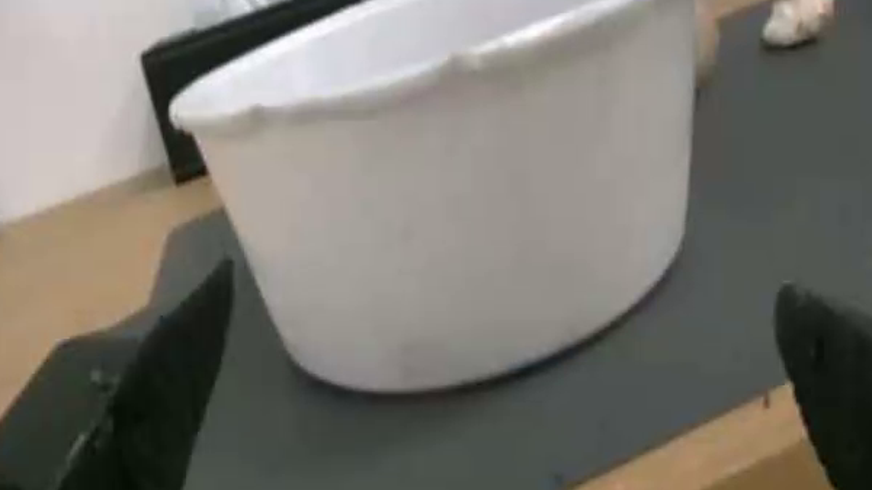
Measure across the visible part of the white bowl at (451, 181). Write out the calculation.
Real span: about 17.4 cm
Endpoints: (247, 255), (693, 95)
Span in the image = sqrt((693 - 247)^2 + (255 - 95)^2) = 474 px
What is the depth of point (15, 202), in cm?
75.2
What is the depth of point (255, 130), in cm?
22.8
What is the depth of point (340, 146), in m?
0.218
